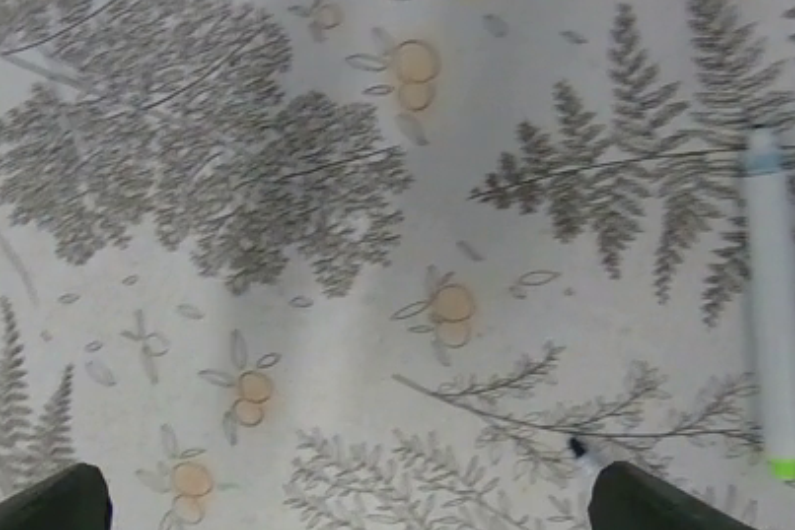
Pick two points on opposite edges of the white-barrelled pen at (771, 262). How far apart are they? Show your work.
Actual size ~ 8.4 cm
Endpoints: (763, 128), (785, 478)
Apparent size = sqrt((785 - 763)**2 + (478 - 128)**2) = 351 px
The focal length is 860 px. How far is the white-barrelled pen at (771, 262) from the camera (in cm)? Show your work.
Depth = focal length * actual size / apparent size = 860 * 8.4 / 351 = 20.6 cm
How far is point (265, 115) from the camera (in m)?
0.219
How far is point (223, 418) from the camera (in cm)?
24.5
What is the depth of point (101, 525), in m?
0.148
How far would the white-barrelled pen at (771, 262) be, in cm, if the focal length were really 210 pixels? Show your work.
Depth = focal length * actual size / apparent size = 210 * 8.4 / 351 = 5.0 cm
